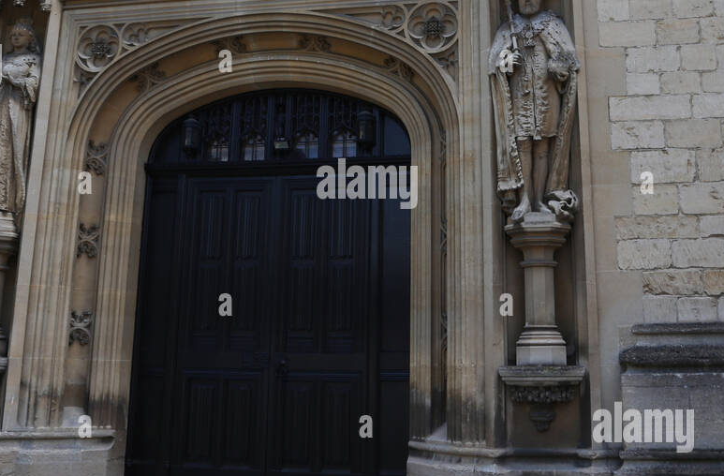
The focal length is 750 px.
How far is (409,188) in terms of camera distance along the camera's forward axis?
24.2 ft

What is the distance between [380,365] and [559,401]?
5.93 feet

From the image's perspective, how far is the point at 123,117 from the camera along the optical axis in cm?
790

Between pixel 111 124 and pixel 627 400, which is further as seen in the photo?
pixel 111 124

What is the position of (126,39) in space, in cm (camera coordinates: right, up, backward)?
(-243, 205, -774)

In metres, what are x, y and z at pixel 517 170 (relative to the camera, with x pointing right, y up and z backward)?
(1.33, 0.58, -6.40)

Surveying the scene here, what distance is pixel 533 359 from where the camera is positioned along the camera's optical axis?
619 centimetres

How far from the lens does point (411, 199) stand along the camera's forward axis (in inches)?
289

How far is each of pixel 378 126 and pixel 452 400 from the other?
290 cm

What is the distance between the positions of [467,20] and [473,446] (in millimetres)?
3875

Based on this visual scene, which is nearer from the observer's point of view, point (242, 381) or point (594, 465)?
point (594, 465)

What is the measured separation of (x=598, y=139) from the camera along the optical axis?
21.5 feet

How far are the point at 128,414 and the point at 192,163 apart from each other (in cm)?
264

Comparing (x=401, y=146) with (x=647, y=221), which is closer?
(x=647, y=221)

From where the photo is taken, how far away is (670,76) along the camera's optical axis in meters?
6.58

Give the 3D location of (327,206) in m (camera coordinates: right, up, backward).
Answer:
(-0.35, 0.32, -7.60)

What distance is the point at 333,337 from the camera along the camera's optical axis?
7344mm

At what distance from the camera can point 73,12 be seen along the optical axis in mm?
7806

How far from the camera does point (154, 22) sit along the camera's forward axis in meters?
7.72

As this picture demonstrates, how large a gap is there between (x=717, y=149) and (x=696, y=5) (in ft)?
4.48

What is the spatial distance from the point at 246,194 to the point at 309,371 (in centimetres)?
195
